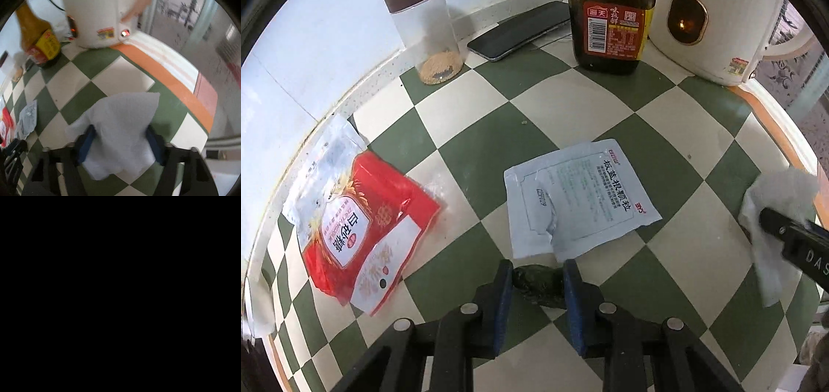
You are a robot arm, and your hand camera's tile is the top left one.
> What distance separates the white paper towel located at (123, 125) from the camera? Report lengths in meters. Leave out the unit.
0.106
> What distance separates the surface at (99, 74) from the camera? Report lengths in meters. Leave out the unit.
0.147
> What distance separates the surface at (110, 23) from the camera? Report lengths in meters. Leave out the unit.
0.105
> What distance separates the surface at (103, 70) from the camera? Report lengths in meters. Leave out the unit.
0.150
